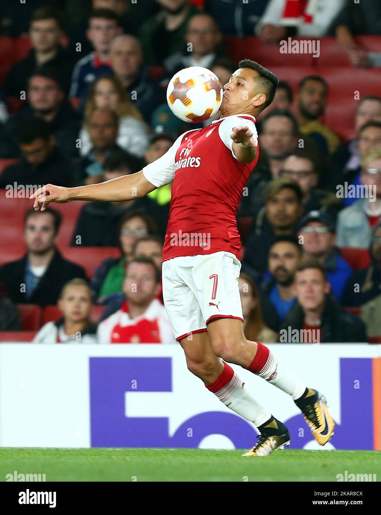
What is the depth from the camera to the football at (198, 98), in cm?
920.3
